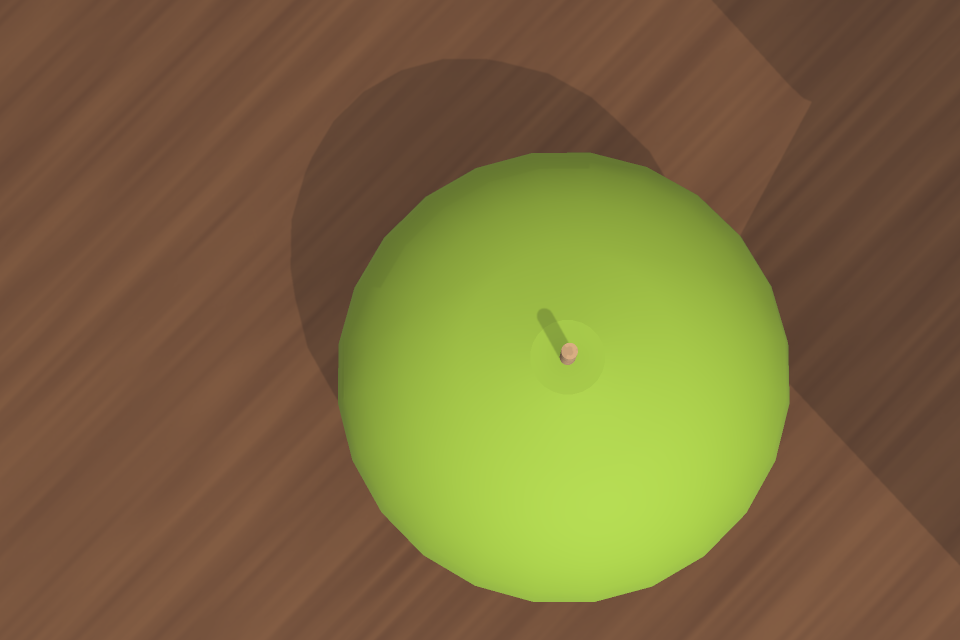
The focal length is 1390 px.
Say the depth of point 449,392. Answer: Somewhere near 8.7 inches.
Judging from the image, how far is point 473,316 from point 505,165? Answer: Roughly 1.4 inches in a straight line.
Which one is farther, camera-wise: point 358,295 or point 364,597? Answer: I think point 364,597.
